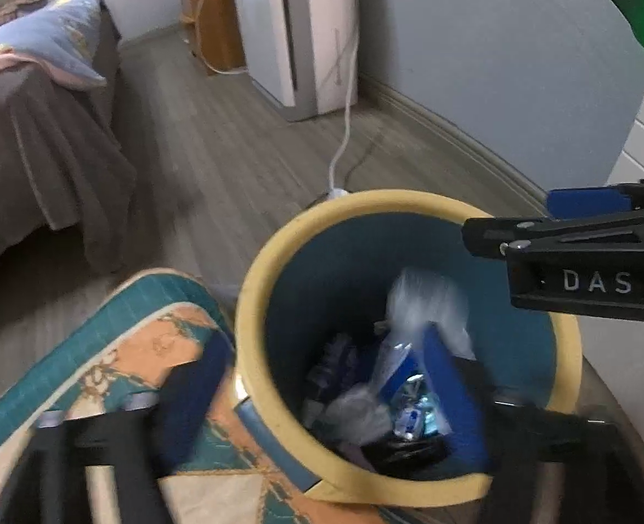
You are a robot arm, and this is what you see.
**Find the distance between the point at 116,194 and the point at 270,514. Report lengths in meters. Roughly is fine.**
0.70

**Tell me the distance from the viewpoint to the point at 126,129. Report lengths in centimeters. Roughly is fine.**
101

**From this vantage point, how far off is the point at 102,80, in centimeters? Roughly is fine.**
48

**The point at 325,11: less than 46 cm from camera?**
No

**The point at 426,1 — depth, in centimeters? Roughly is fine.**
57

